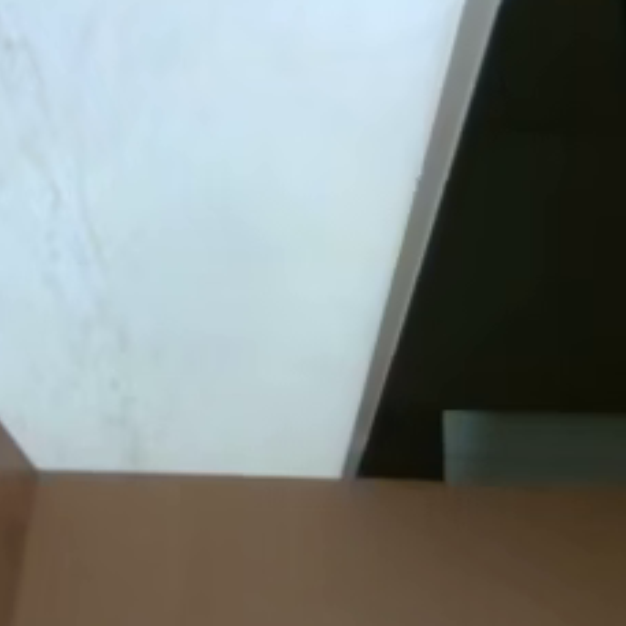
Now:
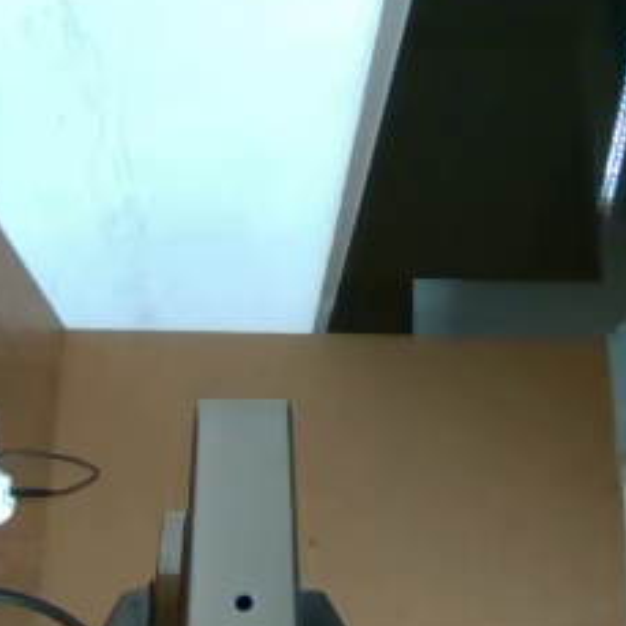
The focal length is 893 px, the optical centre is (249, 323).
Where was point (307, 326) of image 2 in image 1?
[335, 468]
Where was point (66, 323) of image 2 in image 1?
[37, 464]
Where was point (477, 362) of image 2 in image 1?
[548, 514]
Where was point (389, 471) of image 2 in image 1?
out of view
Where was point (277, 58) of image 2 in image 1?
[303, 83]
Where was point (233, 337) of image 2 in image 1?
[243, 480]
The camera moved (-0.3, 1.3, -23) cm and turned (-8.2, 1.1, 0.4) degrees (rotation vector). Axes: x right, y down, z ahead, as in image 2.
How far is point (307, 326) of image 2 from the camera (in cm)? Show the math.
Same point in image 1: (335, 468)
Lens distortion: small
With the camera's turn undone = (335, 468) rotated by (8.2, -1.1, -0.4) degrees = (317, 338)
Parallax in y = 338 - 326 = 12 px
Pixels from centre = 338 - 323 = 15 px
Depth = (focal length * move down - pixels from centre * move ahead) / parallax = (893 * 1.3 - 15 * (-23)) / 12 = (1160.9 - (-345)) / 12 = 1505.9 / 12 = 125.5 cm
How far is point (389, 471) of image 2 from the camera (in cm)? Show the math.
Same point in image 1: out of view, so can't triangulate
Depth by eye ~ 120.0 cm
